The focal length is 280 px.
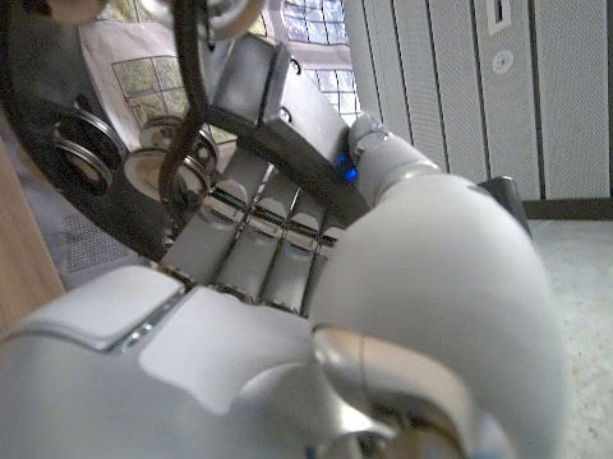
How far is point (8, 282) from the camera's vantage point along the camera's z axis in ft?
1.253

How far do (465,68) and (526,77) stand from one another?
0.853ft

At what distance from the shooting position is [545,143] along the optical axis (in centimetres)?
109.8

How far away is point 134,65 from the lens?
1.762ft

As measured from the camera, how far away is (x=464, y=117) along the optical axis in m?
1.344

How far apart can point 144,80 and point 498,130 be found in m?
1.322

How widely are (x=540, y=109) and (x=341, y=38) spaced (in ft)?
2.686

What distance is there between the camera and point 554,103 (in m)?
1.050

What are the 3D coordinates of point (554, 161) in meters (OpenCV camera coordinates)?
(0.928, -0.234, 1.087)

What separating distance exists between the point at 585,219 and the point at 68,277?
156.1cm

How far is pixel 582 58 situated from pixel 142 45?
130.1 centimetres

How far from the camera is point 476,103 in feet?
4.206

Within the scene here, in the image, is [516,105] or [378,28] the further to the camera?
[378,28]

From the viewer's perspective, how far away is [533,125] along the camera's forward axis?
1.120 m

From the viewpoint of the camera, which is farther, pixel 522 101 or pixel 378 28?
pixel 378 28

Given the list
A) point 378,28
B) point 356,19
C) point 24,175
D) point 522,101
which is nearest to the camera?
point 24,175

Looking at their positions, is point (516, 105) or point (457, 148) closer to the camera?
point (516, 105)

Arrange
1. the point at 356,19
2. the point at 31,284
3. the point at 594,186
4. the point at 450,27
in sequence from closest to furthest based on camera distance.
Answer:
the point at 31,284
the point at 356,19
the point at 594,186
the point at 450,27

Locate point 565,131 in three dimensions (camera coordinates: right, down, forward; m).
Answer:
(0.921, -0.320, 1.041)

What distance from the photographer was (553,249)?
954 mm

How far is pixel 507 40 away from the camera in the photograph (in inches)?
44.28

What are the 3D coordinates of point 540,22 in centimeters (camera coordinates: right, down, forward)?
(81.8, -66.9, 103.1)

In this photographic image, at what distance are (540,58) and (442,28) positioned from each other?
45.3 cm
